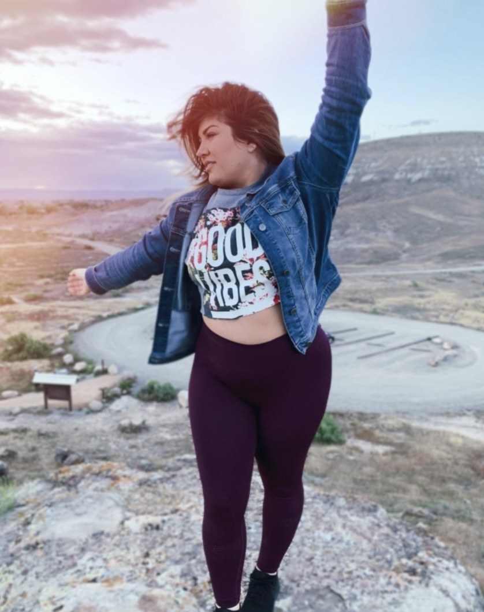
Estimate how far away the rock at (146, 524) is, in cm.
401.2
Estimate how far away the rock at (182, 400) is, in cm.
1152.3
